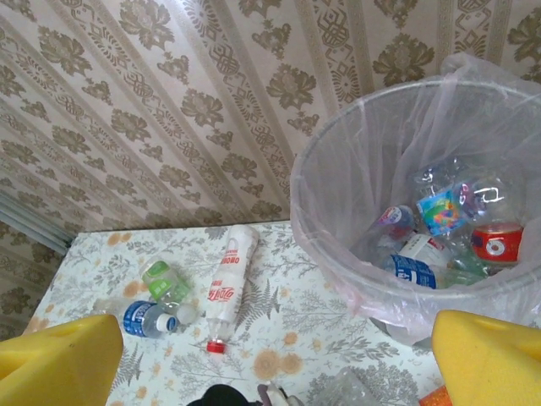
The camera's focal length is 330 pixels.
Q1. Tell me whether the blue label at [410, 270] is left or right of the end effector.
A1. right

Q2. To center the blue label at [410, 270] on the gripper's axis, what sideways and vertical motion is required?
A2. right 160 mm, down 160 mm

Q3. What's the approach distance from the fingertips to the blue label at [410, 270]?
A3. 242 mm

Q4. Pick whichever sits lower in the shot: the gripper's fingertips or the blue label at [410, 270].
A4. the gripper's fingertips

